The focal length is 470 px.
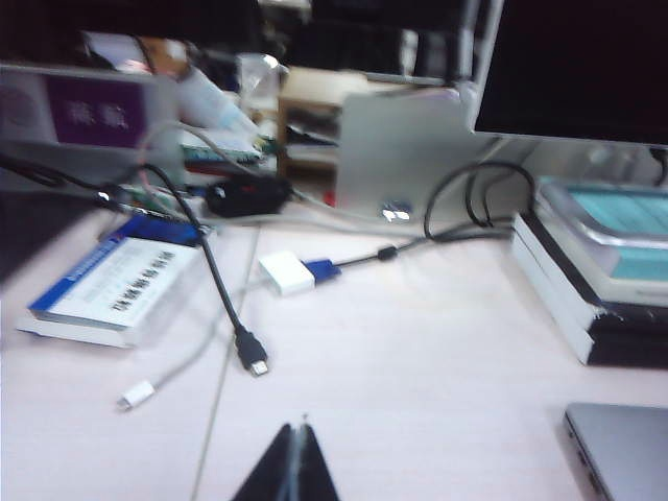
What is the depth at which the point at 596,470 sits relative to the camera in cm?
32.0

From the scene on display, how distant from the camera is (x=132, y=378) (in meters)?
0.375

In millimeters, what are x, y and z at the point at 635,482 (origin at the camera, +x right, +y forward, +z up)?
(192, 310, -152)

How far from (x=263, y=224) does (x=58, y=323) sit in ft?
0.886

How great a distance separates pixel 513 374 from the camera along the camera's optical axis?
1.366 ft

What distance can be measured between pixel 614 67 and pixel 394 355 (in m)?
0.306

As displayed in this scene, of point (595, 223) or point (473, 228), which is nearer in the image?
point (595, 223)

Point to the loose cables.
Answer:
[225, 303]

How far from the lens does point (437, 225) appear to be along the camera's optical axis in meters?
0.641

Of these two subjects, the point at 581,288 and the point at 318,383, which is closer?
the point at 318,383

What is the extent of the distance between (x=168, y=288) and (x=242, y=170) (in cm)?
23.9

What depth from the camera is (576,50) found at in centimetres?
38.7

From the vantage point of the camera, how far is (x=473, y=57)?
701mm

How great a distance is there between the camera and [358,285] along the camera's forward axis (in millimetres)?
513

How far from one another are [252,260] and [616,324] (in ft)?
1.210

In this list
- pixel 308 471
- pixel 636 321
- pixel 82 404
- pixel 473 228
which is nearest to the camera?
pixel 308 471

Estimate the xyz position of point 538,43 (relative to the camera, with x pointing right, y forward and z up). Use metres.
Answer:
(0.157, 0.383, 0.167)

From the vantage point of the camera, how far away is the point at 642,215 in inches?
19.44
